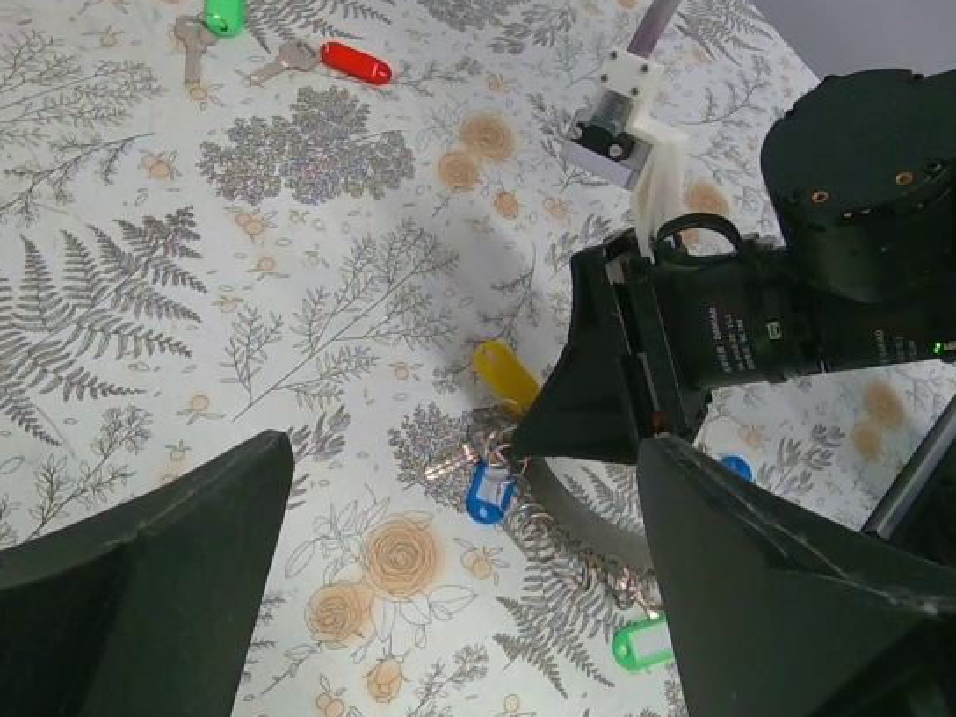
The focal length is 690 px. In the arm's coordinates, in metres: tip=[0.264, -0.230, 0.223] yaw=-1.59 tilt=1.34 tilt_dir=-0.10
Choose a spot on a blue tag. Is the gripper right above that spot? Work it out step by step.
Blue tag: at (492, 487)
Going straight down, the gripper lands at: (313, 583)
Gap right in the picture ≈ 0.090 m
Gap up in the picture ≈ 0.055 m
Picture right, in the arm's axes = (cos(yaw), sin(yaw)) = (cos(-1.59), sin(-1.59)) = (-0.019, -1.000)
Picture up, in the arm's axes = (-sin(yaw), cos(yaw)) = (1.000, -0.019)
Move = gap right × picture right + gap up × picture up = 0.090 × (-0.019, -1.000) + 0.055 × (1.000, -0.019) = (0.053, -0.091) m
Goal = tip + move = (0.264, -0.230) + (0.053, -0.091) = (0.317, -0.321) m
Length of the move = √(0.053² + (-0.091)²) = 0.105 m
Lined up (within 0.02 m)? 0.105 ≥ 0.02, so no
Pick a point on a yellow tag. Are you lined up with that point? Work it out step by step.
Yellow tag: at (499, 368)
Going straight down, the gripper lands at: (313, 583)
Gap right in the picture ≈ 0.091 m
Gap up in the picture ≈ 0.123 m
Picture right, in the arm's axes = (cos(yaw), sin(yaw)) = (cos(-1.59), sin(-1.59)) = (-0.019, -1.000)
Picture up, in the arm's axes = (-sin(yaw), cos(yaw)) = (1.000, -0.019)
Move = gap right × picture right + gap up × picture up = 0.091 × (-0.019, -1.000) + 0.123 × (1.000, -0.019) = (0.121, -0.093) m
Goal = tip + move = (0.264, -0.230) + (0.121, -0.093) = (0.385, -0.323) m
Length of the move = √(0.121² + (-0.093)²) = 0.153 m
Lined up (within 0.02 m)? 0.153 ≥ 0.02, so no
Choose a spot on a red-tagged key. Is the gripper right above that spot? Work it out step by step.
Red-tagged key: at (347, 60)
Going straight down, the gripper lands at: (313, 583)
Gap right in the picture ≈ -0.017 m, ignoring height (the point only appears right of the landing spot because of the viewpoint)
Gap up in the picture ≈ 0.328 m
Picture right, in the arm's axes = (cos(yaw), sin(yaw)) = (cos(-1.59), sin(-1.59)) = (-0.019, -1.000)
Picture up, in the arm's axes = (-sin(yaw), cos(yaw)) = (1.000, -0.019)
Move = gap right × picture right + gap up × picture up = -0.017 × (-0.019, -1.000) + 0.328 × (1.000, -0.019) = (0.328, 0.011) m
Goal = tip + move = (0.264, -0.230) + (0.328, 0.011) = (0.592, -0.219) m
Length of the move = √(0.328² + 0.011²) = 0.328 m
Lined up (within 0.02 m)? 0.328 ≥ 0.02, so no
